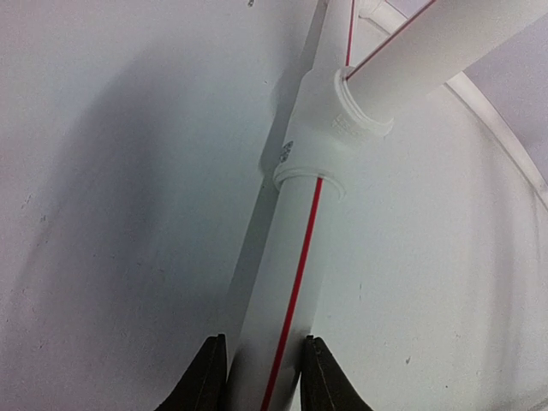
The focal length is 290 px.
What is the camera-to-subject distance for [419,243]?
174 mm

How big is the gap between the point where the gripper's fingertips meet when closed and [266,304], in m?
0.016

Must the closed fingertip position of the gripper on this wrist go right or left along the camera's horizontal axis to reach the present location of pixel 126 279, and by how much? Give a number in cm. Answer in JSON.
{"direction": "left", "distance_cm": 5.4}

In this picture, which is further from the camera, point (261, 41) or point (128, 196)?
point (261, 41)

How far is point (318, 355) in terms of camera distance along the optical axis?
7.1cm

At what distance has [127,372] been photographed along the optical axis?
0.088 meters

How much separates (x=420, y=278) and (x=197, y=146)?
0.509ft

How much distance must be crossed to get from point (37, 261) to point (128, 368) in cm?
5.3

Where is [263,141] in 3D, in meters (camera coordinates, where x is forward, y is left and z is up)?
(0.143, 0.002, 0.029)

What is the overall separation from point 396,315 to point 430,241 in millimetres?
62

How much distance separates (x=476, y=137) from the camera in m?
0.274

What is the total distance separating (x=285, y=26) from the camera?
7.10 inches

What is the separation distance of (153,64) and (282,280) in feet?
0.391

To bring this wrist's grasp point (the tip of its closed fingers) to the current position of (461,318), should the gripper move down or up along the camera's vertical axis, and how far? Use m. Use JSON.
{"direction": "down", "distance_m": 0.039}

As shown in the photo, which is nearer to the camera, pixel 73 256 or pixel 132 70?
pixel 73 256

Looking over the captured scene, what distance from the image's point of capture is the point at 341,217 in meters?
0.150

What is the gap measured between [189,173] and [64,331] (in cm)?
8.4

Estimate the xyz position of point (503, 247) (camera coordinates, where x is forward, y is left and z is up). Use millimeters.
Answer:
(240, -256, -51)

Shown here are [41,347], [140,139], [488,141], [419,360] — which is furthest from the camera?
[488,141]

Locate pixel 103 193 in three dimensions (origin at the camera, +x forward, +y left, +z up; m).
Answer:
(0.104, 0.065, 0.002)

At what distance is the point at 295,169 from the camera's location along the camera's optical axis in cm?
12.2

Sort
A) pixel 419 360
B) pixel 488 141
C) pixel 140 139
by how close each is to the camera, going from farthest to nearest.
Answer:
pixel 488 141 > pixel 419 360 > pixel 140 139

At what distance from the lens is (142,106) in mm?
121

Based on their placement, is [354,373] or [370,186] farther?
[370,186]

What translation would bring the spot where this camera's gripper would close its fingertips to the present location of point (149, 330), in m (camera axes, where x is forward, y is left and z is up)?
(0.004, 0.045, 0.002)

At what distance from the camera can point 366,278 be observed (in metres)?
0.147

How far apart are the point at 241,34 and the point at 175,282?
0.145 metres
